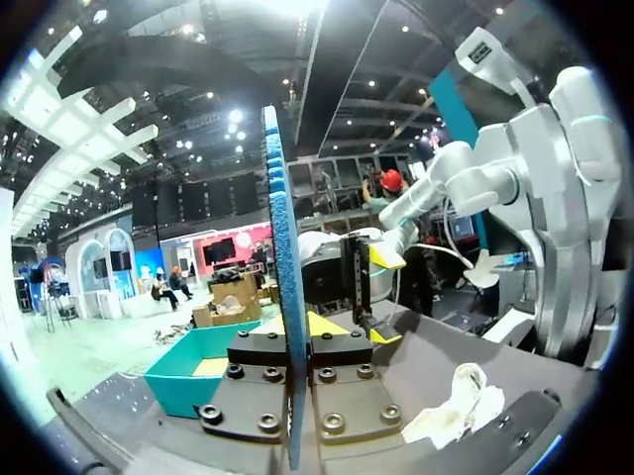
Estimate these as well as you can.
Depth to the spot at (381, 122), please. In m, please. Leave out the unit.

5.839

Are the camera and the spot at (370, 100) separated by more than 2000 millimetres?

yes

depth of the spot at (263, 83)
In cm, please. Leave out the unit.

398.0

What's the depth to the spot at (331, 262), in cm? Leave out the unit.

29.3

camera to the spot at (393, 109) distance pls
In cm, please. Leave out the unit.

526.3

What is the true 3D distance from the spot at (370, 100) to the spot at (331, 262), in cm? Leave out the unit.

634.8

